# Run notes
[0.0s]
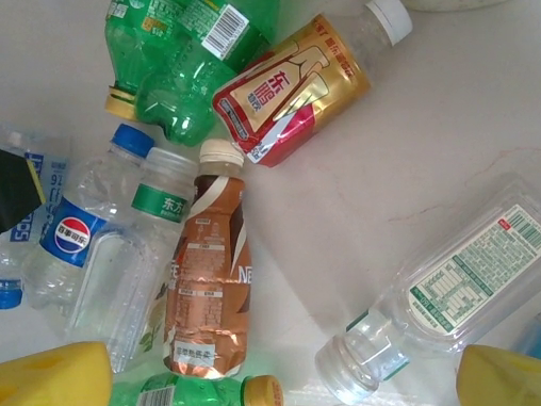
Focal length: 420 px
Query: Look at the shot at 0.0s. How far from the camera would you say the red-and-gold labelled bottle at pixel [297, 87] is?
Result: About 25.5 cm.
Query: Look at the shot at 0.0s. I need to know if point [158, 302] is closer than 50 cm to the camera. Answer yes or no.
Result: Yes.
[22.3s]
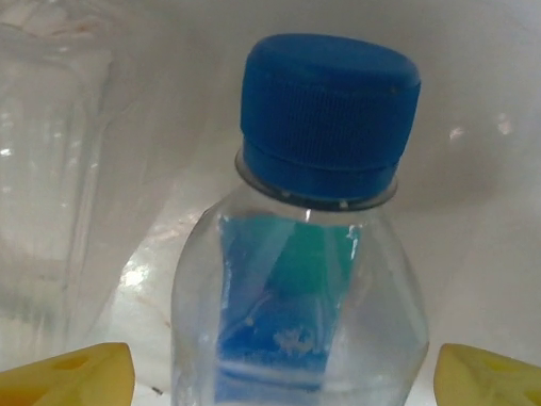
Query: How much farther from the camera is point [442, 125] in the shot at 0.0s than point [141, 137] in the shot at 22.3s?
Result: 16.2 cm.
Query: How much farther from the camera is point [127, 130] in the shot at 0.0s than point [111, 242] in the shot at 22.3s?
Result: 19.6 cm.
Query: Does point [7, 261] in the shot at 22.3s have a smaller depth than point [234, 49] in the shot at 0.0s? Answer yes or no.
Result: Yes.
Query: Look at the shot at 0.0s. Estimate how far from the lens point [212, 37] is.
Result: About 27.7 cm.
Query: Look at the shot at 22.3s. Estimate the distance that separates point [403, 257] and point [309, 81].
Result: About 7.6 cm.
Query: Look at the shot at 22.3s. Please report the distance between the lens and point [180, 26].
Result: About 9.8 cm.
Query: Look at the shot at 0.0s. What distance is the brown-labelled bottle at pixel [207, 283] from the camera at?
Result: About 27.1 cm.
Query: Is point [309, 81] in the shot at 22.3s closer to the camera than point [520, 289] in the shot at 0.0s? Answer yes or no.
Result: Yes.
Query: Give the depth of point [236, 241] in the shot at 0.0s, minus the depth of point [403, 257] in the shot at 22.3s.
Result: 16.4 cm.
